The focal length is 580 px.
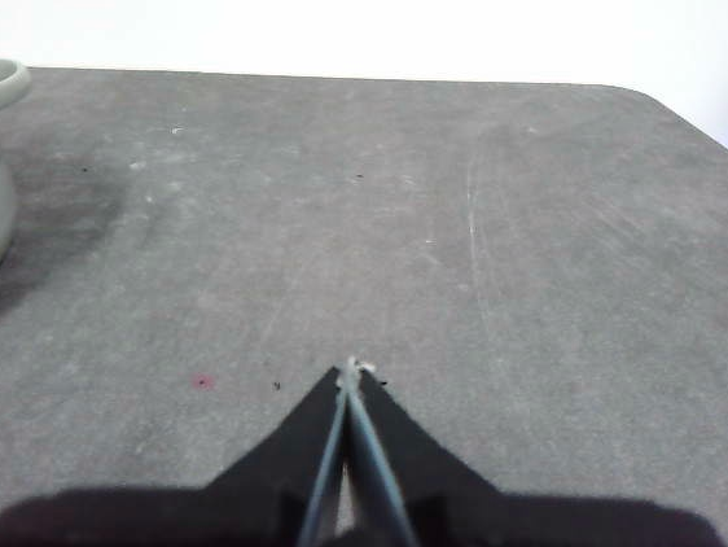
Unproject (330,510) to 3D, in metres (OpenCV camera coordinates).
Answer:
(-0.006, 0.042, 0.104)

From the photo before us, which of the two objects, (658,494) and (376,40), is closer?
(658,494)

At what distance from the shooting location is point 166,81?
0.663 meters

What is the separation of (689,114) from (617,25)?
6.32 inches

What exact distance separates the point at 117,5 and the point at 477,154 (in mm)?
436

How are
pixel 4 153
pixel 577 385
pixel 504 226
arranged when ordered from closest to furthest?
pixel 577 385
pixel 504 226
pixel 4 153

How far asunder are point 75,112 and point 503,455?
1.698 ft

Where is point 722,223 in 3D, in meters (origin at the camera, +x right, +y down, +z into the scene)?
(0.272, -0.038, 0.451)

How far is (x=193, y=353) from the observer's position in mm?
301

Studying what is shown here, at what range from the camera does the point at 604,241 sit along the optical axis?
0.418 metres

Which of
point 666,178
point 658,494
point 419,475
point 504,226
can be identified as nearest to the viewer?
point 419,475

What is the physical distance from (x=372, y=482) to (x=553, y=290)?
295 millimetres

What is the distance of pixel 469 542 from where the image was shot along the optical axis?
53mm

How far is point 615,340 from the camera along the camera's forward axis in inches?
12.95

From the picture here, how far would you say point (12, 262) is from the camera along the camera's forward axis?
0.356 m

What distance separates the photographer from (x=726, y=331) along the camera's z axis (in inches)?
13.43

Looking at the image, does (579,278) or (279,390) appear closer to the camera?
(279,390)

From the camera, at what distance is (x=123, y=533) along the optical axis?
0.052 meters

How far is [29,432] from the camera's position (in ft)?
0.834

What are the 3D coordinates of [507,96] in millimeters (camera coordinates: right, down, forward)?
(168, -209, 690)

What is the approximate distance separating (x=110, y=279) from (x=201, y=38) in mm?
423

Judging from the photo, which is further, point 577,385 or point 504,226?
point 504,226

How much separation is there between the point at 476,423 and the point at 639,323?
0.438 feet
